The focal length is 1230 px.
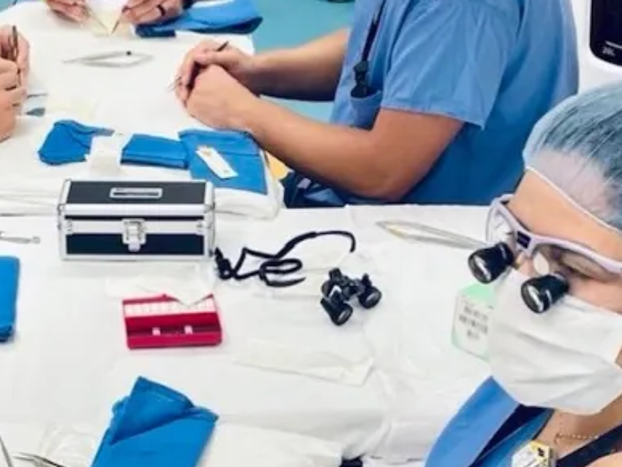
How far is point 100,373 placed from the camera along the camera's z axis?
165 cm

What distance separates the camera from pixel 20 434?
1.53m

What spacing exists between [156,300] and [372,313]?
312mm

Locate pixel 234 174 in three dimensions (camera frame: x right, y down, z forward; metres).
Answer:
(-0.13, -0.10, 2.09)

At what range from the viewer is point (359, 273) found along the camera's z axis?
1894 millimetres

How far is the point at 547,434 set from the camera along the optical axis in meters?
1.38

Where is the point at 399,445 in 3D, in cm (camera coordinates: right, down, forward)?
(11, 27, 163)

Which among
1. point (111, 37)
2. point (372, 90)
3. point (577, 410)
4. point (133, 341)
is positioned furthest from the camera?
point (111, 37)

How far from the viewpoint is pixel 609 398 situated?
1288 millimetres

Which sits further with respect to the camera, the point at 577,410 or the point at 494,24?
the point at 494,24

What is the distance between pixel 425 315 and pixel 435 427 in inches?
8.9

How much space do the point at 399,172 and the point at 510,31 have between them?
0.29 metres

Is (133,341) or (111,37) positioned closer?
(133,341)

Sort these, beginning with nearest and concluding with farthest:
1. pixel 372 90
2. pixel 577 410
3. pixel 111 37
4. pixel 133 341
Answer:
pixel 577 410, pixel 133 341, pixel 372 90, pixel 111 37

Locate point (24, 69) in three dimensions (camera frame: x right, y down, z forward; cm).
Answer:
(-56, -32, 237)

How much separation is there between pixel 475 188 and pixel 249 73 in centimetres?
55

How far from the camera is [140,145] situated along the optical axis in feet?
6.96

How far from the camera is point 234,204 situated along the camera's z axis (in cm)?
203

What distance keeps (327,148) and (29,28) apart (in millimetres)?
848

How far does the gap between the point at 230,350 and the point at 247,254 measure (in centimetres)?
23

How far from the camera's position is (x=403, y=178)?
2.09m

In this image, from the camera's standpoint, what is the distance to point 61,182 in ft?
6.74

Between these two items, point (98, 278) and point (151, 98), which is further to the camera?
point (151, 98)
